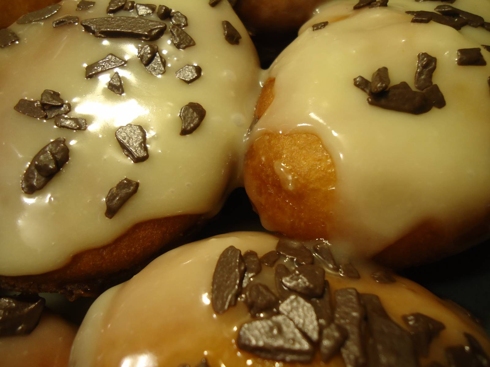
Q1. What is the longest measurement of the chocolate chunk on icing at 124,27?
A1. 0.015 m

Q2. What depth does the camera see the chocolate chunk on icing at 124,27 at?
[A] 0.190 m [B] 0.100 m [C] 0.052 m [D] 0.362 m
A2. B

